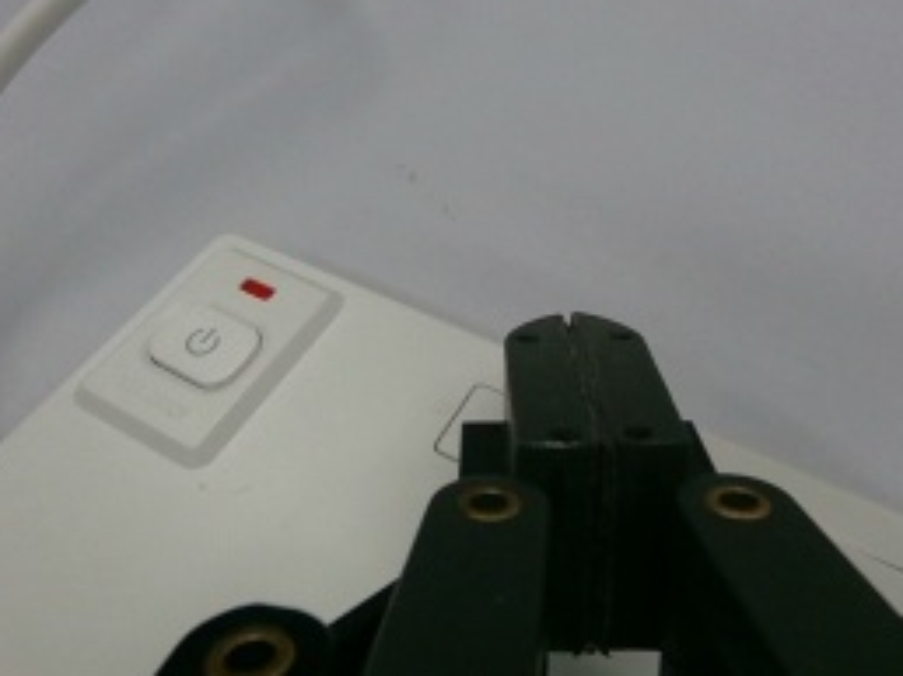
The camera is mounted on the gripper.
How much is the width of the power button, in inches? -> About 0.5 inches
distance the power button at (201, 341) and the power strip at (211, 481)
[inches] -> About 1.0 inches
